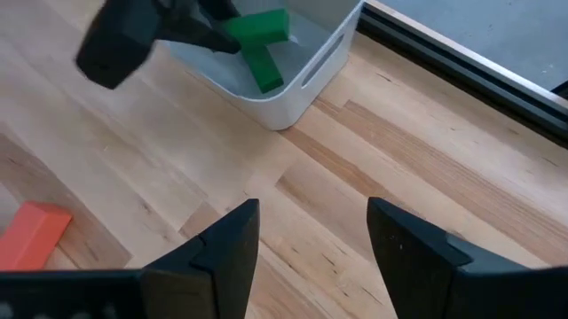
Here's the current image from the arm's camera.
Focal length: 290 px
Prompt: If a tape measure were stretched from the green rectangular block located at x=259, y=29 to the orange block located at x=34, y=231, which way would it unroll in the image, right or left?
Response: left

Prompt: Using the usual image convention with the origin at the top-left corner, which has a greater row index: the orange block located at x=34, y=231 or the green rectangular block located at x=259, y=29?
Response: the orange block

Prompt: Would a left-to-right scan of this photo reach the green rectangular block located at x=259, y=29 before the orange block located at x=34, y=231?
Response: no

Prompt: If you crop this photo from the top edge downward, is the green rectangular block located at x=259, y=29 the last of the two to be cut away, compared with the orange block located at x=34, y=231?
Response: no

